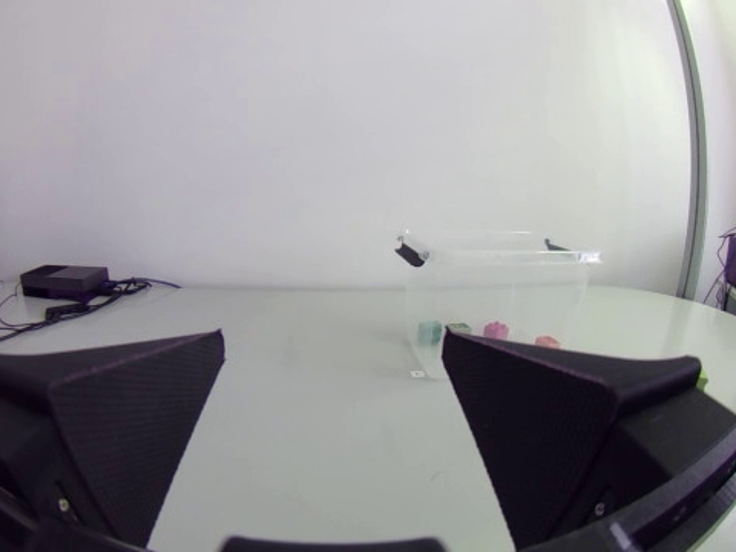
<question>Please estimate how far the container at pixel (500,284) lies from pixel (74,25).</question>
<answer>1216 millimeters.</answer>
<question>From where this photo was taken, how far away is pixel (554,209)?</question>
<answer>858 millimeters.</answer>
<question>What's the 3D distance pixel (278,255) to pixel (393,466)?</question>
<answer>592 millimeters.</answer>
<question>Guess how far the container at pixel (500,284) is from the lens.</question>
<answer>412 millimeters.</answer>
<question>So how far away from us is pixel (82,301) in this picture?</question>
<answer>586 millimeters.</answer>
